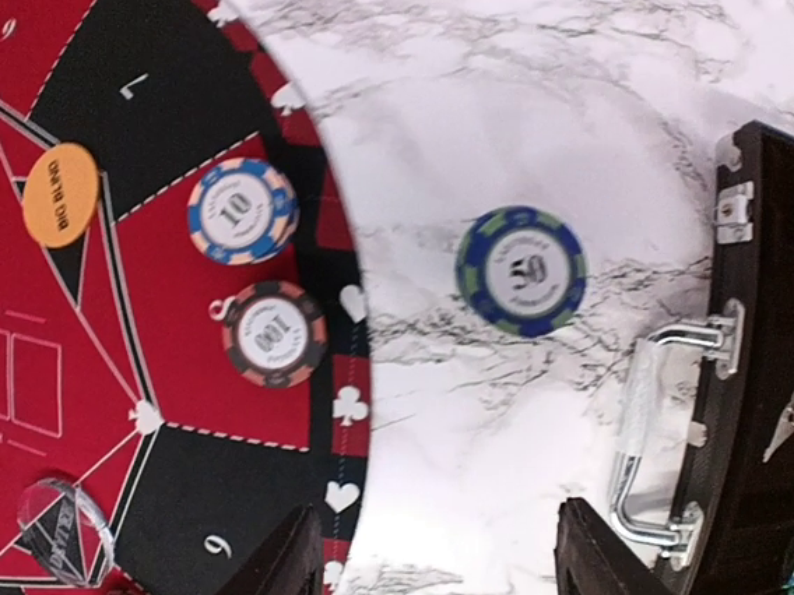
Viewed in portrait after a clockwise quarter-turn, does the orange disc lie toward the bottom or top?
top
If I drag the orange disc straight away from the blue-and-white chip located at x=520, y=267, which way does it move in the image, left or right?
left
Would someone who claims the blue-and-white chip located at x=520, y=267 lies right of the image centre be mistaken?
no
